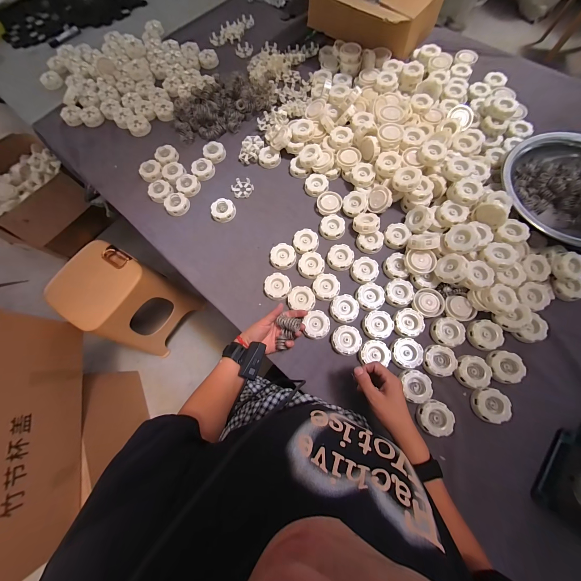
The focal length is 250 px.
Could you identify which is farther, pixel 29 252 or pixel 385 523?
pixel 29 252

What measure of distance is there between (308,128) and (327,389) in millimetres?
662

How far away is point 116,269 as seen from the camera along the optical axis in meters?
0.882

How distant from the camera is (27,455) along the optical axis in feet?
2.090

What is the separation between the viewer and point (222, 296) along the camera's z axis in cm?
60.1

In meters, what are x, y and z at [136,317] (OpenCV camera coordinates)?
(-0.769, 0.137, 1.241)

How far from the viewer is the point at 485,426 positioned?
47.9cm

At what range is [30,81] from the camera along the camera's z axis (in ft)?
2.791

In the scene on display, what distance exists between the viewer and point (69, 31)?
0.968 meters

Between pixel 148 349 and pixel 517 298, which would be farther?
pixel 148 349

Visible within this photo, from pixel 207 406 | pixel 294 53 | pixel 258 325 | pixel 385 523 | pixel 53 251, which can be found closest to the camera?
pixel 385 523

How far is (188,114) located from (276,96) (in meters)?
0.272

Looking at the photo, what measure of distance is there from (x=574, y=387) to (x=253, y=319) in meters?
0.673

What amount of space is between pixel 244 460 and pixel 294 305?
355 millimetres

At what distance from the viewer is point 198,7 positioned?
1.034m

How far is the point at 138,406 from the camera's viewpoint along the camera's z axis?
3.710 feet

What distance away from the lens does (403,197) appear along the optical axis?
630 mm

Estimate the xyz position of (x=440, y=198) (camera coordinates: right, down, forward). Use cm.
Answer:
(36.7, -22.4, 60.7)

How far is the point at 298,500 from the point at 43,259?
1.840 m

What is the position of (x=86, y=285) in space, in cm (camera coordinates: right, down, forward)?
(-71.4, -1.8, 86.8)

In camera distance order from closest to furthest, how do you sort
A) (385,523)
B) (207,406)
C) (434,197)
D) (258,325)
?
(385,523) → (207,406) → (258,325) → (434,197)

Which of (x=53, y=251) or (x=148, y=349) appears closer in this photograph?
(x=148, y=349)

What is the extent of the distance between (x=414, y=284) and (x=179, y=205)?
0.626 meters
